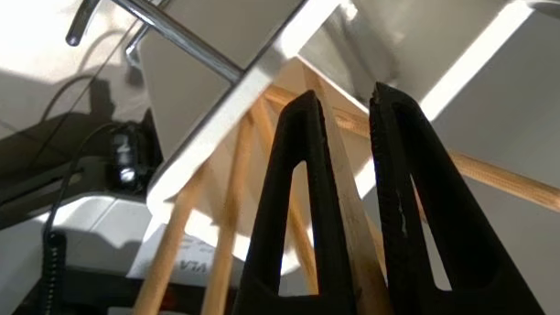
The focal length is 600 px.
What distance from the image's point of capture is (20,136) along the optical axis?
0.825m

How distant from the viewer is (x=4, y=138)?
81.9cm

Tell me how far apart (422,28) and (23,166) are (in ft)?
2.402

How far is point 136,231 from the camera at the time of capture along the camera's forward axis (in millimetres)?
640

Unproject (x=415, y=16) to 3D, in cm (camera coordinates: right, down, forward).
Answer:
(5.9, -6.1, 25.6)

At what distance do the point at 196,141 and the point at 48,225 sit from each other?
442 millimetres

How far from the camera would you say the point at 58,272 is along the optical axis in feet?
2.018

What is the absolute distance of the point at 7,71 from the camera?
2.551 feet

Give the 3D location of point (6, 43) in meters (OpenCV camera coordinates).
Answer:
(-0.348, -0.145, 0.761)

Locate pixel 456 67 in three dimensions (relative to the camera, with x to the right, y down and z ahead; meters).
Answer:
(0.069, -0.036, 0.232)

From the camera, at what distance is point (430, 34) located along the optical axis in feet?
0.808

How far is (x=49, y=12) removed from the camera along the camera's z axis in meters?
0.759

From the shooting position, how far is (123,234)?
636 millimetres

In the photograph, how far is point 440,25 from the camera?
0.800 ft
